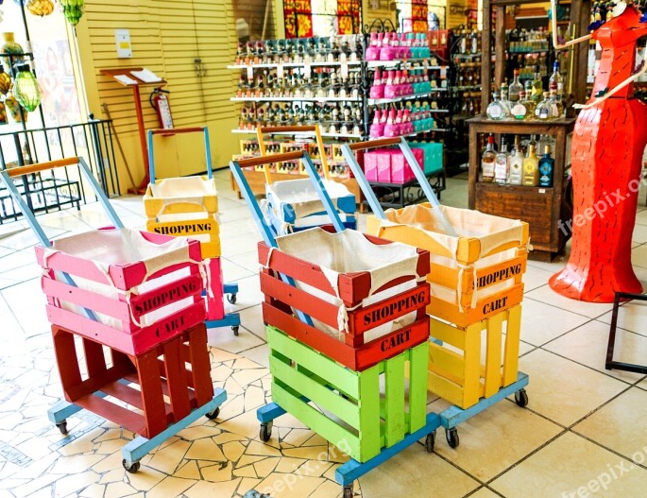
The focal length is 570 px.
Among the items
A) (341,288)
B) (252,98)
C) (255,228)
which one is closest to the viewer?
(341,288)

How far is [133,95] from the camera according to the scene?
25.9ft

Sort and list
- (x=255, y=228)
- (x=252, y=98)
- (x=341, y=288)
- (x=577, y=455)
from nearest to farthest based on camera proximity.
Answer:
(x=341, y=288)
(x=577, y=455)
(x=255, y=228)
(x=252, y=98)

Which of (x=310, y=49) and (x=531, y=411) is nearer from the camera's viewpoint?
(x=531, y=411)

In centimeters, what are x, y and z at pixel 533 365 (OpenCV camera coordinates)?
(113, 62, 308)

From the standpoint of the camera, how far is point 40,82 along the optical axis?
25.7 feet

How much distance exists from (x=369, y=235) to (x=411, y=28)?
42.4 feet

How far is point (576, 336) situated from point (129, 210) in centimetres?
541

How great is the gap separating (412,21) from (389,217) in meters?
13.1

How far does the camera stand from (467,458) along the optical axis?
2.39 metres

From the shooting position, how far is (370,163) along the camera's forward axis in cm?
614

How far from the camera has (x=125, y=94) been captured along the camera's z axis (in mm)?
7788

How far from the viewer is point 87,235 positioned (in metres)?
2.80

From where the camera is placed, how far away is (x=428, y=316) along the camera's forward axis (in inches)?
89.3

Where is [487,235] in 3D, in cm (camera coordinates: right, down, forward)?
(68, -5, 236)

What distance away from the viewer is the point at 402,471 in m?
2.34

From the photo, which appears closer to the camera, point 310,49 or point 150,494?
point 150,494

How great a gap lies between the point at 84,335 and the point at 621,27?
11.3 feet

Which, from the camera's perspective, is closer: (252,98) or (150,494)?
(150,494)

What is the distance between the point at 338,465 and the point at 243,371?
96 cm

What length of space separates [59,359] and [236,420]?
0.85 meters

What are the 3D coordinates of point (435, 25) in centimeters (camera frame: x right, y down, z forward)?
(251, -498, 1266)

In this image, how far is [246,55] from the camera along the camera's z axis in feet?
23.7
